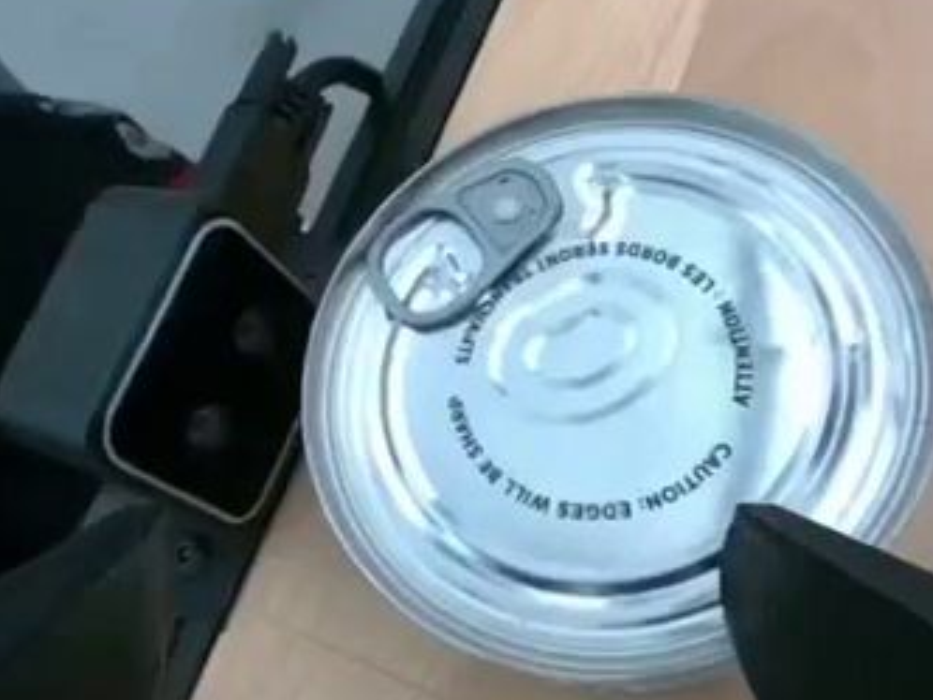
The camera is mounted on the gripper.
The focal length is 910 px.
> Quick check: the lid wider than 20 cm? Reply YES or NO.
NO.
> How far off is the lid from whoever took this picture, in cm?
The distance from the camera to the lid is 11.1 cm.
